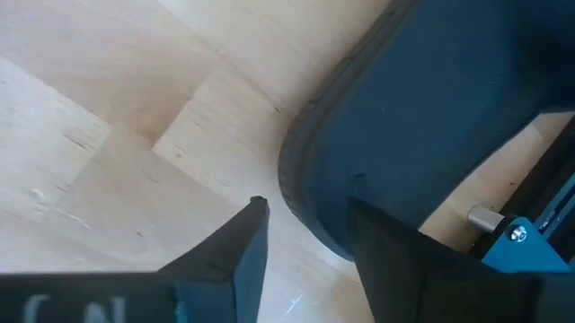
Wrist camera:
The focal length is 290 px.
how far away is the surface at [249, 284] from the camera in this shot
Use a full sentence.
The distance from the camera to the surface at [249, 284] is 0.064 meters.
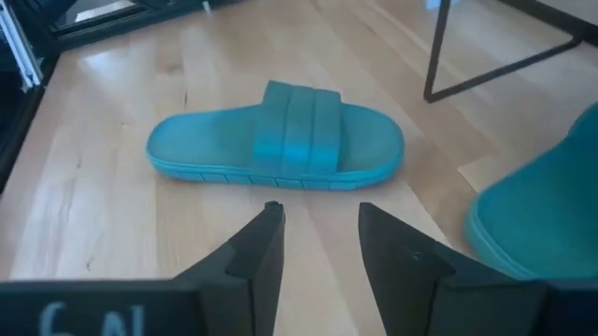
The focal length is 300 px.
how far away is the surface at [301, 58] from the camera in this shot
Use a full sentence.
The distance from the camera to the surface at [301, 58] is 0.438 meters.
